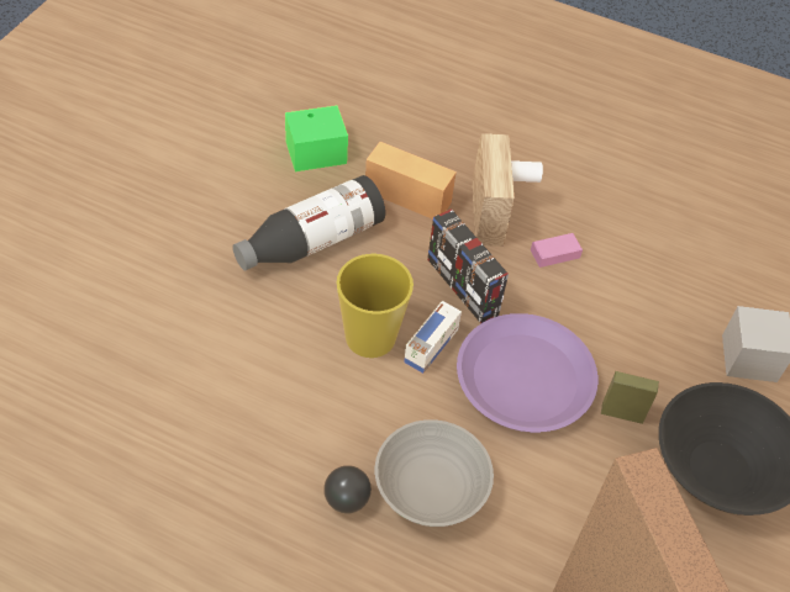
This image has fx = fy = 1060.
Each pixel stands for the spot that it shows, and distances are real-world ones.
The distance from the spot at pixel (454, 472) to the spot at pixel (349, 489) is 4.4 inches.
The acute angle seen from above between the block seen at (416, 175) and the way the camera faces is 68 degrees.
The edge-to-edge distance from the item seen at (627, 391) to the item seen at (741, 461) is 0.5 inches.
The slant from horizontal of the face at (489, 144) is 0 degrees.
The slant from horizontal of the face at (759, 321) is 0 degrees.
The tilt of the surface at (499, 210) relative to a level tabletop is 90 degrees.
